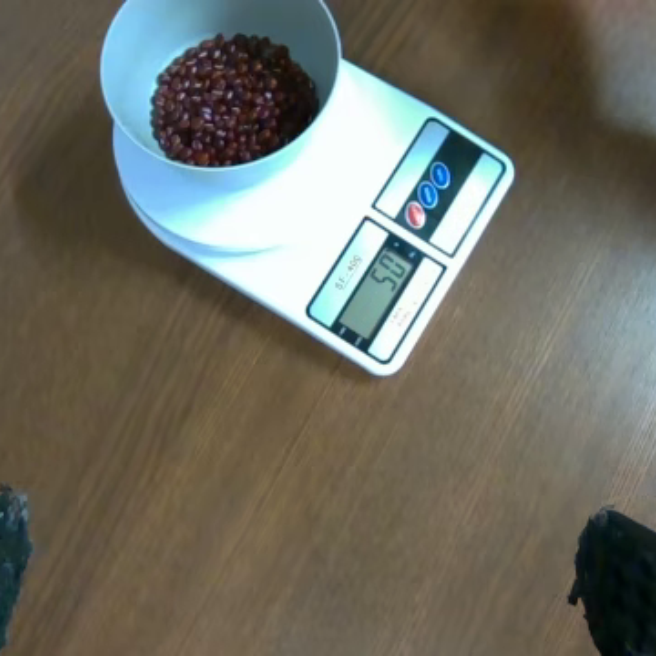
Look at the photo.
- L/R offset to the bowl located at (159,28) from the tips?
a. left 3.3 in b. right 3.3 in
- a
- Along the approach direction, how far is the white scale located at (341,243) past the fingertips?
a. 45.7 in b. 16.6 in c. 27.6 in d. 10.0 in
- d
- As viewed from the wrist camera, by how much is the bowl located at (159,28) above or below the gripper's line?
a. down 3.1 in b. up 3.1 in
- b
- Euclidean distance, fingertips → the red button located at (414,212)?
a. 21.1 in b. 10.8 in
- b
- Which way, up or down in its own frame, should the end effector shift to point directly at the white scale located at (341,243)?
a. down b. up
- a
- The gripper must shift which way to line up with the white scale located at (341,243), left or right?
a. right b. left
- a
